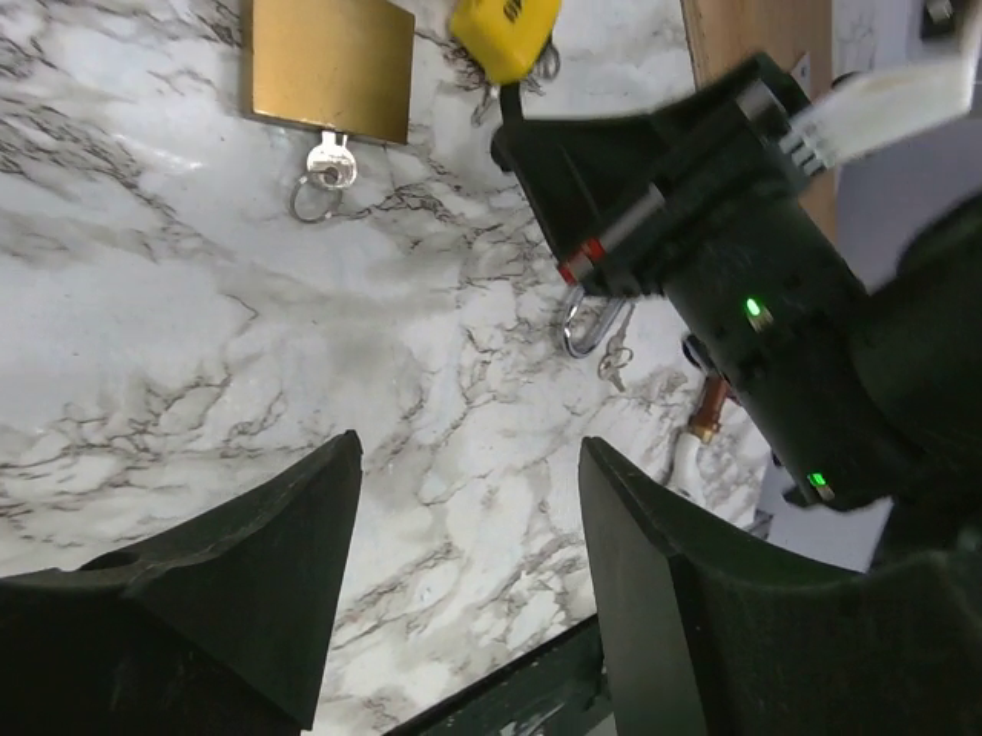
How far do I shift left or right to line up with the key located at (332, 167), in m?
Left 0.058 meters
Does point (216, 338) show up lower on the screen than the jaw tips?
No
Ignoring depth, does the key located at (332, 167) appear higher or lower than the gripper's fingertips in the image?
Higher
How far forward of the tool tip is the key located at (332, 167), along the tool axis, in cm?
Roughly 13.2 centimeters
